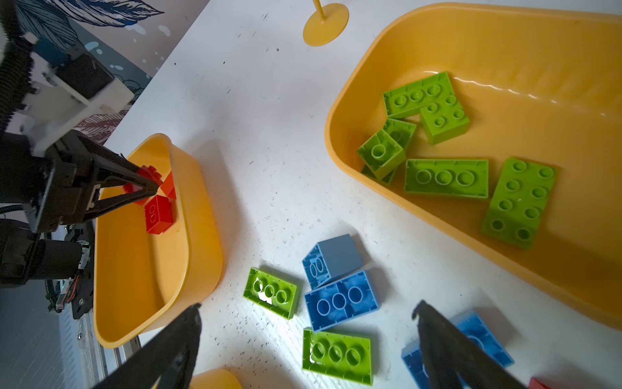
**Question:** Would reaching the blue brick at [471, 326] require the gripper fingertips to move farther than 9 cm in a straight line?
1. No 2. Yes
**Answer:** 2.

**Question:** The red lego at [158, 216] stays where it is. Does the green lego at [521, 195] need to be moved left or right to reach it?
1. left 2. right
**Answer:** 1.

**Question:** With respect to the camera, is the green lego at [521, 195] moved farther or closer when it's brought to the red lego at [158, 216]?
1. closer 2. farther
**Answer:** 2.

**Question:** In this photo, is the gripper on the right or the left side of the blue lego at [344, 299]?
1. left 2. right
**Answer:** 1.

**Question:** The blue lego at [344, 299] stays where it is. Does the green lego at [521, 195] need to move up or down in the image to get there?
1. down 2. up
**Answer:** 1.

